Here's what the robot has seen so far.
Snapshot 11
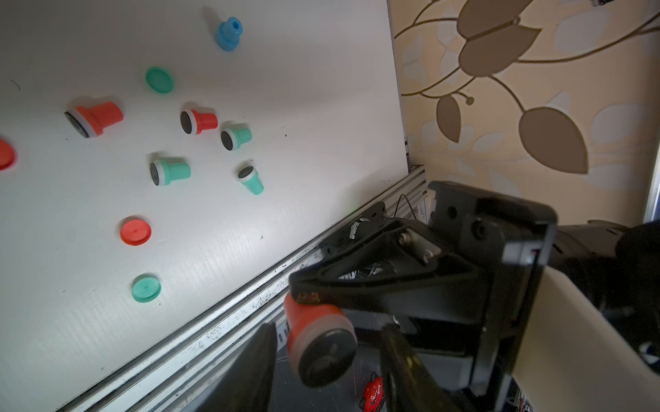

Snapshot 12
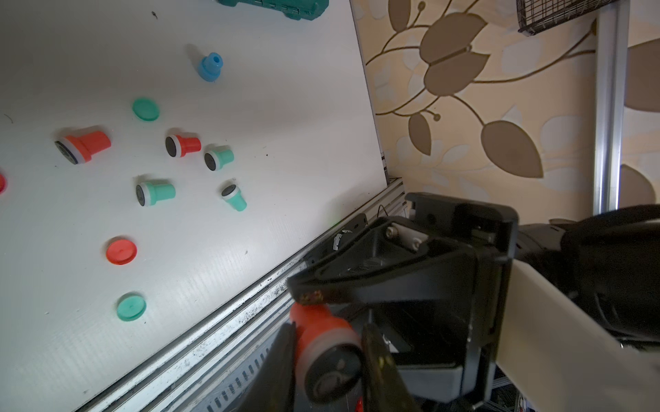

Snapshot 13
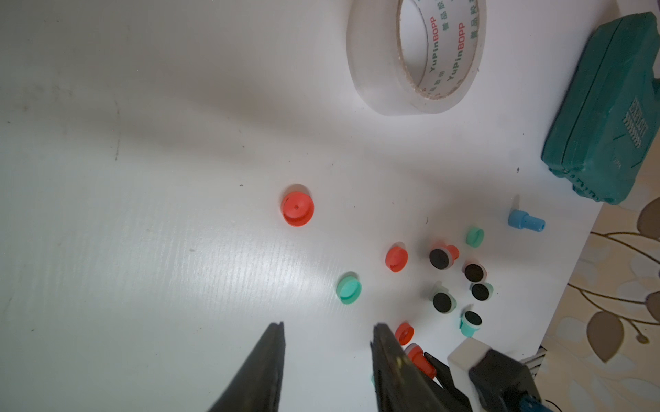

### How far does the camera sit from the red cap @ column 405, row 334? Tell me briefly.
Around 30.1 cm.

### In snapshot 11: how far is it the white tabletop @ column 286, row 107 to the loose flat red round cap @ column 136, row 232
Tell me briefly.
Approximately 24.7 cm.

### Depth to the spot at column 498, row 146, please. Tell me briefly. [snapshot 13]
It's about 29.3 cm away.

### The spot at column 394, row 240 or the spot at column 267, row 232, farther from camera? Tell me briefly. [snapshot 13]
It would be the spot at column 394, row 240.

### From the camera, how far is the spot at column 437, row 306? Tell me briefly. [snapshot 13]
About 30.4 cm from the camera.

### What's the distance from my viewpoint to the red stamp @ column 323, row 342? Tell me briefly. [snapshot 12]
Estimated at 8.5 cm.

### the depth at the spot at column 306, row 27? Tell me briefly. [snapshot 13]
It's roughly 16.0 cm from the lens.

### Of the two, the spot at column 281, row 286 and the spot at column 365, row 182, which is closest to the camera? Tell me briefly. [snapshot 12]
The spot at column 281, row 286 is closer.

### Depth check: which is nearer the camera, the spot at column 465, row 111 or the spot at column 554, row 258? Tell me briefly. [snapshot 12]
The spot at column 554, row 258 is nearer the lens.

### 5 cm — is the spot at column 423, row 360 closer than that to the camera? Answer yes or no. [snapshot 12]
no

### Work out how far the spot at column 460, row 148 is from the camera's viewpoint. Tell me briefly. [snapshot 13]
Somewhere near 26.2 cm.

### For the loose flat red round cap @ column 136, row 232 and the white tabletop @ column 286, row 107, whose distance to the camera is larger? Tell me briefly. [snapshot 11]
The white tabletop is farther.

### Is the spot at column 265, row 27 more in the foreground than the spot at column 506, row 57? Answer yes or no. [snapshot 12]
yes

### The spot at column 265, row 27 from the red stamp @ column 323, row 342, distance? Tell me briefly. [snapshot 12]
approx 45.3 cm

